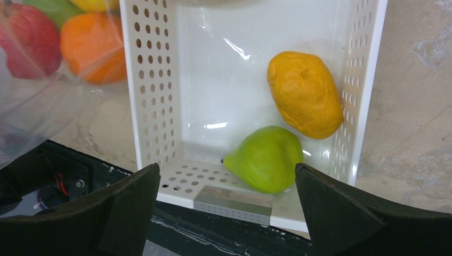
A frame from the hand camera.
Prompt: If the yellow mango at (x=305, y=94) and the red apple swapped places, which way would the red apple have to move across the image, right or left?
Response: Right

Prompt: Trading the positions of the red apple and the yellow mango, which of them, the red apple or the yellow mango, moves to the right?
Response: The red apple

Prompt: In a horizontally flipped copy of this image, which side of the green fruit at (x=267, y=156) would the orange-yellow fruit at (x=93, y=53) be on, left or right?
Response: Right

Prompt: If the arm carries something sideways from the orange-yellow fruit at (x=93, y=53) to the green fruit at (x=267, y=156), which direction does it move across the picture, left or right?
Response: Right

